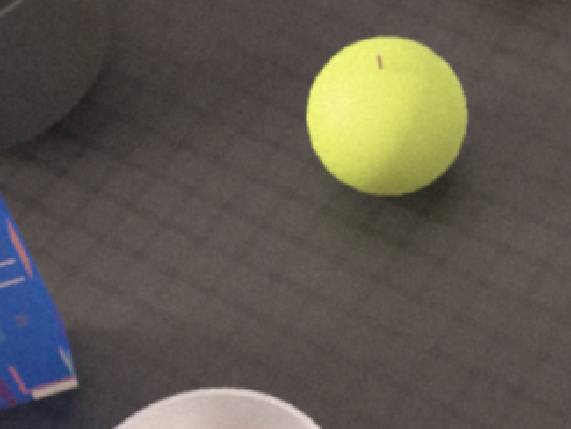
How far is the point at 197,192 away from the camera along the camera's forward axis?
0.86m

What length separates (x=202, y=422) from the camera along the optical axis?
749mm

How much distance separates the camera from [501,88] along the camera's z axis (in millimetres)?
874

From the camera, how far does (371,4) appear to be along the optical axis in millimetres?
927

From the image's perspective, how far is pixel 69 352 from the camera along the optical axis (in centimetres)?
80.6

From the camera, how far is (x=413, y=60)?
0.80 meters

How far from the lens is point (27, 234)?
0.86 m

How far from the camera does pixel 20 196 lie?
0.88 metres

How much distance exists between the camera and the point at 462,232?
820mm
